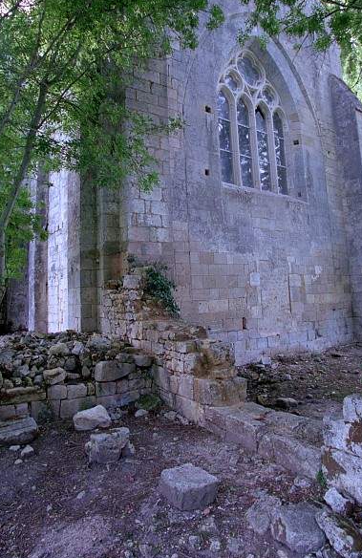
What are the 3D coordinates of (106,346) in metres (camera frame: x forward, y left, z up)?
(5.65, 1.09, -0.97)

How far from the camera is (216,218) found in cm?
776

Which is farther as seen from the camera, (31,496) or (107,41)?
(107,41)

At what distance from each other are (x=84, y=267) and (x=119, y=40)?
3.76 metres

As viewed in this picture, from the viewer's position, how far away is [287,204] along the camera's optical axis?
31.1 ft

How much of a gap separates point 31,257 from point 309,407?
8015 mm

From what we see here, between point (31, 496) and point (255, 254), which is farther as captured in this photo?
point (255, 254)

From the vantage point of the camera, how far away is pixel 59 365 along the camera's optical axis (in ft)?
16.9

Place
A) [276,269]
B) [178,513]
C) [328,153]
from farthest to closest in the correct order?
[328,153] → [276,269] → [178,513]

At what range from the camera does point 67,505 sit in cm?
317

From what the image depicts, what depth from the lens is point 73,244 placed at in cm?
717

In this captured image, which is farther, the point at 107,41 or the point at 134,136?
the point at 134,136

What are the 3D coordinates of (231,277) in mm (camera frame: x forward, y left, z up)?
(7977, -1082, 57)

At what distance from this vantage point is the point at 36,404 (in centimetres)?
474

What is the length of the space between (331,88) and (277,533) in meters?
12.6

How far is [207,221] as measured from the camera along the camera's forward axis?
24.9ft

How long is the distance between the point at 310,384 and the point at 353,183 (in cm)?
703

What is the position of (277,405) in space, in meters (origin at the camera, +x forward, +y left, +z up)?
(5.63, -1.41, -1.81)

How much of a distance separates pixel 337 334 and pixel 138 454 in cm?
828

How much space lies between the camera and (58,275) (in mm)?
8209

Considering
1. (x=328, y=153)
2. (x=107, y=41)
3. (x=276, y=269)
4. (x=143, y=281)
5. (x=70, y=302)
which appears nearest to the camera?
(x=107, y=41)

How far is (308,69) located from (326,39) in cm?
602

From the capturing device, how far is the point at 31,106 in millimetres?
4357
